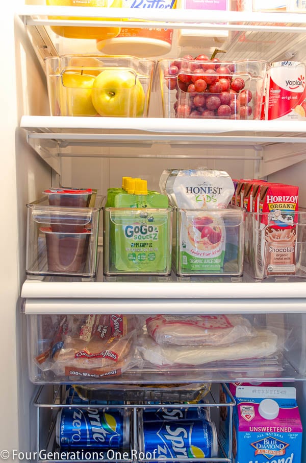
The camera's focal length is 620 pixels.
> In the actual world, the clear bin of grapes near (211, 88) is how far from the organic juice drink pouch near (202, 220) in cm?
19.5 centimeters
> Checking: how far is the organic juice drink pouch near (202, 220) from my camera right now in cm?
92.3 centimeters
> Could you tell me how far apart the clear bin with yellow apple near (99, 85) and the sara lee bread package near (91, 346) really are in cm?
38.9 centimeters
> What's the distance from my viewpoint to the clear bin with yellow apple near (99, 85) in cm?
90.4 centimeters
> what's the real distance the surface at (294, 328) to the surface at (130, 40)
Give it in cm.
53.5 centimeters
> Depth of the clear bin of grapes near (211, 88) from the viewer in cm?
92.0 centimeters
